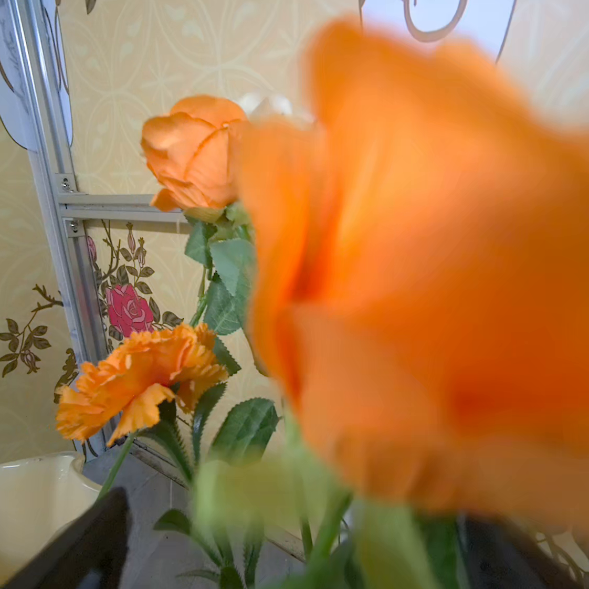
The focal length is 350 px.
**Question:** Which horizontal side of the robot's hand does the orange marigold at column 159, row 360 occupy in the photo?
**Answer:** left

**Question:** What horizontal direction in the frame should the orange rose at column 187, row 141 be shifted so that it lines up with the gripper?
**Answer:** right

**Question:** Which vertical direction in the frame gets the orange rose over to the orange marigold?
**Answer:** down

